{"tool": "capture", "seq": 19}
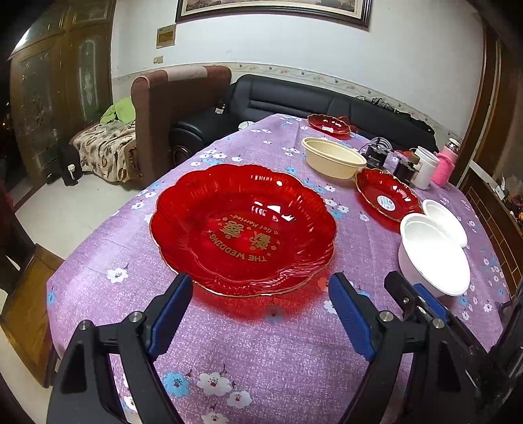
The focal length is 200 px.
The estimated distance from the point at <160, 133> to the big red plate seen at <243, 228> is 1.261 metres.
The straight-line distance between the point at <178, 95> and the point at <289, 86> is 0.851 metres.
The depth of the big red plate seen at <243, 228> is 0.256 metres.
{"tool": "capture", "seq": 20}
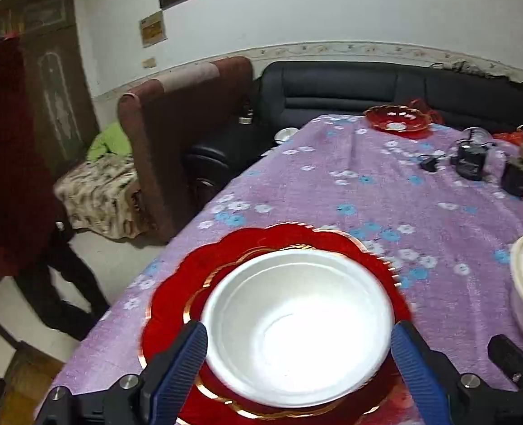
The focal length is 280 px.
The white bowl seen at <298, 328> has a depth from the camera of 0.213 metres.
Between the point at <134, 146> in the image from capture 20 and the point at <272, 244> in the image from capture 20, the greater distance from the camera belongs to the point at <134, 146> in the image from capture 20.
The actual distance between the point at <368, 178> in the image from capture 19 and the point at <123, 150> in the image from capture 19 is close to 1.568 metres.
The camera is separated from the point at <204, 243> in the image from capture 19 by 0.230 metres.
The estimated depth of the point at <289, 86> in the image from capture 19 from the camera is 1.334 metres.
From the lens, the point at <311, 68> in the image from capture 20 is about 1.466 metres away.
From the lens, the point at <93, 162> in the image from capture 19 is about 1.412 metres away.
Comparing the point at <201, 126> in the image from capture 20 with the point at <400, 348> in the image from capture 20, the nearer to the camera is the point at <400, 348> in the image from capture 20.
